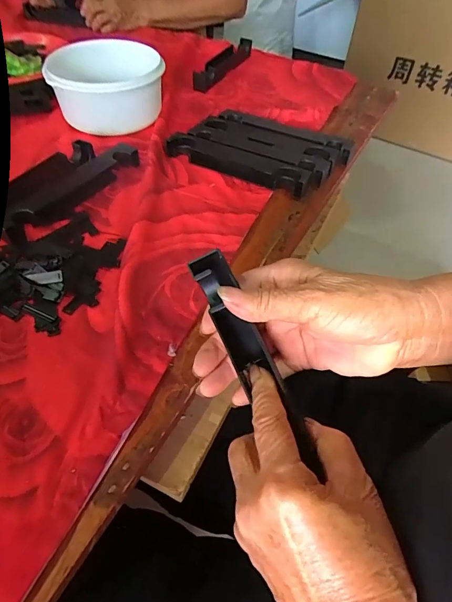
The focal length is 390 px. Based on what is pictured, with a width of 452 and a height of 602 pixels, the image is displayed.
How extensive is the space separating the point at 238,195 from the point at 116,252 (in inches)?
6.56

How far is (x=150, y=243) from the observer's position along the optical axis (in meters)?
0.422

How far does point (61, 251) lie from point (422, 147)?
62.70 inches

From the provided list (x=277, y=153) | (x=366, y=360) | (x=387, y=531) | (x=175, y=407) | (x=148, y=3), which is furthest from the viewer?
(x=148, y=3)

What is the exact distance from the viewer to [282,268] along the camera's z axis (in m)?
0.260

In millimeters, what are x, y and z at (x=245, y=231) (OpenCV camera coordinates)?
(21, -77, 432)

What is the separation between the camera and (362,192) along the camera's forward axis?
137.8 cm

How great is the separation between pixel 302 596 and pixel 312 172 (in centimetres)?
42.4

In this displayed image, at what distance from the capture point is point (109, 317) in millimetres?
362

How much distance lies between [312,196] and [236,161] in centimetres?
10.7

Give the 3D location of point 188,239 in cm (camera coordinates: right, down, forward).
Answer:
(-4.1, -6.7, 43.0)

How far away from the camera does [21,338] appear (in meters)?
0.350

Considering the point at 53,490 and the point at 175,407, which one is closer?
the point at 53,490

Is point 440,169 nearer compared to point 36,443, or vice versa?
point 36,443

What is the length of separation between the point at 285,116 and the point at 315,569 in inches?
23.40

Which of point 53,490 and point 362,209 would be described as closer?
point 53,490

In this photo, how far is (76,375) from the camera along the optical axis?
0.325 m

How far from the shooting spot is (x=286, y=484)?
188 millimetres

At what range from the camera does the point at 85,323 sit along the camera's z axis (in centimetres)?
35.9

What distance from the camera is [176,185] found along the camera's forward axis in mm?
503

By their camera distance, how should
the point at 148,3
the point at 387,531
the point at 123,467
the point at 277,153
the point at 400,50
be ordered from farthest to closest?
the point at 400,50 > the point at 148,3 > the point at 277,153 > the point at 123,467 > the point at 387,531

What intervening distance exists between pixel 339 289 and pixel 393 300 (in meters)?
0.032

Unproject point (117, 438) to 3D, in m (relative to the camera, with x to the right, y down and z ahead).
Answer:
(-0.080, 0.103, 0.290)
